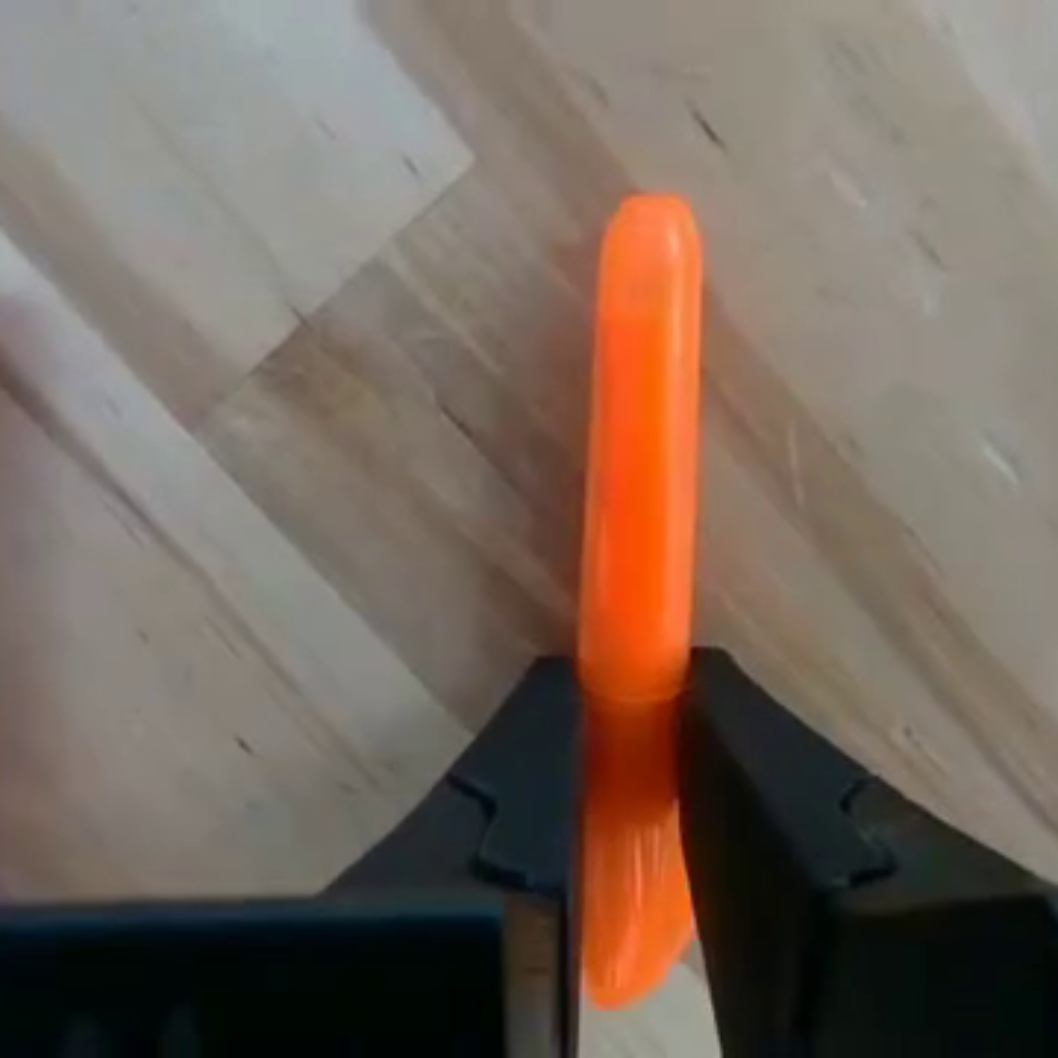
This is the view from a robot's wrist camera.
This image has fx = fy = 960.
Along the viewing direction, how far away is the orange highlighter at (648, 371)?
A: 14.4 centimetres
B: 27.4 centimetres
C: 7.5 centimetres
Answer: C
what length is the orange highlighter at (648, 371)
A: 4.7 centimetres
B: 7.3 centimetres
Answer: B
